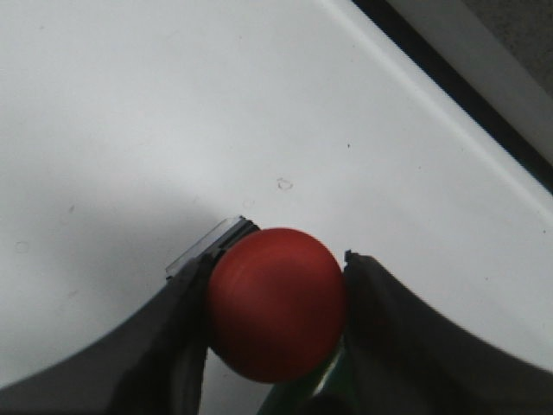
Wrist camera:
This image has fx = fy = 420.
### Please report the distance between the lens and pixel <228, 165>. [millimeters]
222mm

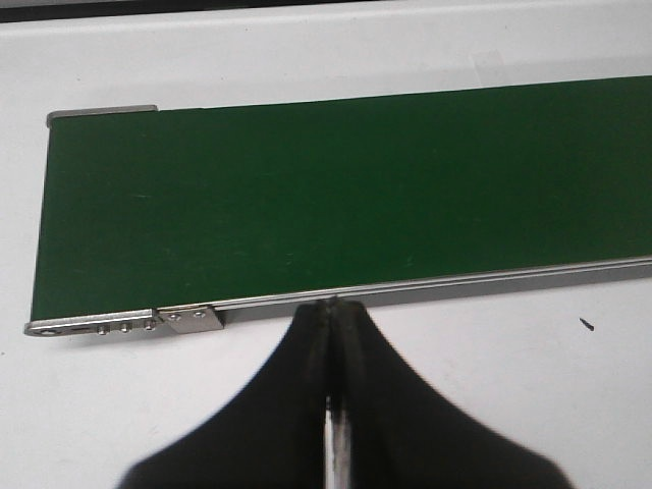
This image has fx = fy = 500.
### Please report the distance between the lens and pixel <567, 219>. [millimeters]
356mm

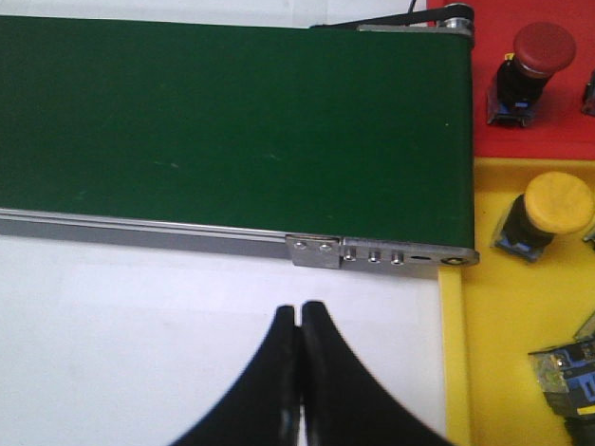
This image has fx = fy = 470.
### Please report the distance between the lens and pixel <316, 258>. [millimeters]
314mm

